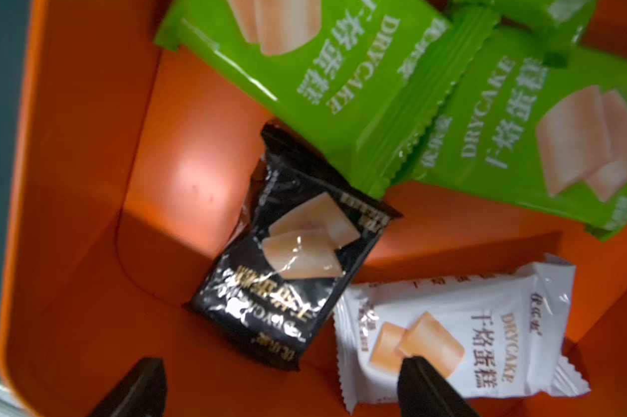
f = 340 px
Which way, right or left in the image, would the white packet near <459, 337> be shoved if the black packet near <292, 260> were pushed straight into it?
Right.

Camera's view: is leftward or rightward the way to push the black packet near <292, 260> so it ends up touching the white packet near <459, 337>?
Rightward.

Which of the white packet near <459, 337> or the black packet near <292, 260> leaves more empty space between itself and the bottom of the image?
The black packet.

